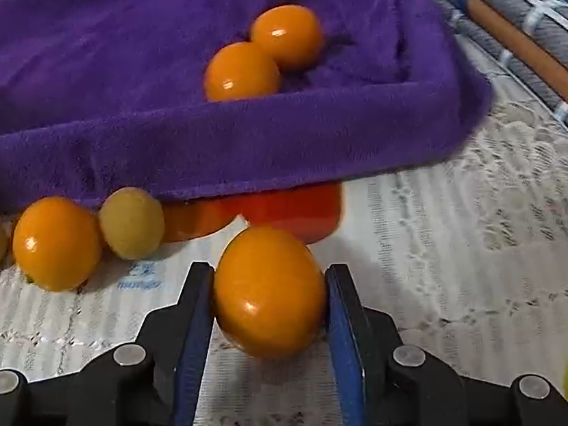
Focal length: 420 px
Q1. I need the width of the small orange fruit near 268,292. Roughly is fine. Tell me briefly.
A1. The width across the small orange fruit near 268,292 works out to 0.03 meters.

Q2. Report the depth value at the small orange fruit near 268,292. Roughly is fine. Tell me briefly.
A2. The small orange fruit near 268,292 sits 0.10 meters from the camera.

